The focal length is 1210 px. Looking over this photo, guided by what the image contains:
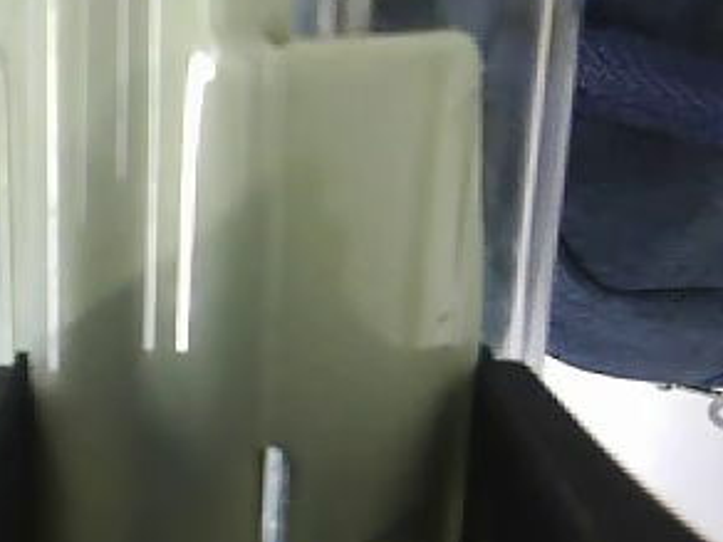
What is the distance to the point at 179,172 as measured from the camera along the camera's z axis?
9.4 cm

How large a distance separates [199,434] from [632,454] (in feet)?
1.386

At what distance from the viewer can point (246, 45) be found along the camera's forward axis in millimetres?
90

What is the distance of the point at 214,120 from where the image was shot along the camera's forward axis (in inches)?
3.59

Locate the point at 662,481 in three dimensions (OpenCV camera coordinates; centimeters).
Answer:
(11.3, 7.9, 48.1)

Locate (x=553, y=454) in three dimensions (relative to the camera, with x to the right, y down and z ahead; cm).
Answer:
(1.5, 1.4, 9.7)

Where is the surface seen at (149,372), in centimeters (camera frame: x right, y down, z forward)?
(-1.7, 0.8, 9.8)

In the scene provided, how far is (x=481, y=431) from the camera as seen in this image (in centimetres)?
10.6

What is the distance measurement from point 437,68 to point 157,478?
4.0 cm

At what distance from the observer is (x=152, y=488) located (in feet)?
0.329

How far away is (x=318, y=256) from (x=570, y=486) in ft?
0.083

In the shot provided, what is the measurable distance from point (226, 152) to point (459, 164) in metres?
0.021

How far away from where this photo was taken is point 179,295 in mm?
96

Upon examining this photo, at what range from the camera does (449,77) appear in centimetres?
9.8

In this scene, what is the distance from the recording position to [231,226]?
3.68 inches

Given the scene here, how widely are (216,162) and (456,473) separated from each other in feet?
0.119

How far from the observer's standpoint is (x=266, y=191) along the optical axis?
9.3cm
